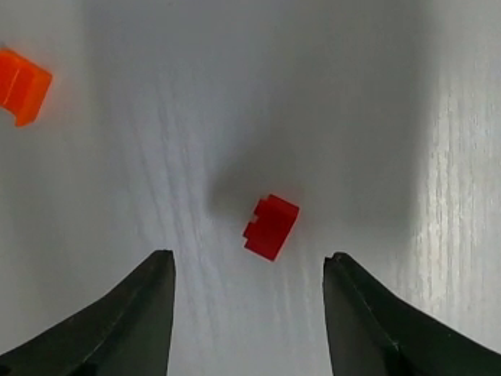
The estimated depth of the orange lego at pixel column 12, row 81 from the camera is 15.8 cm.
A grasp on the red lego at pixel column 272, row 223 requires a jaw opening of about 1.1 cm.
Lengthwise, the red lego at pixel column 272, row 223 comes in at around 1.7 cm.
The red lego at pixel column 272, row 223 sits 16.2 cm from the camera.
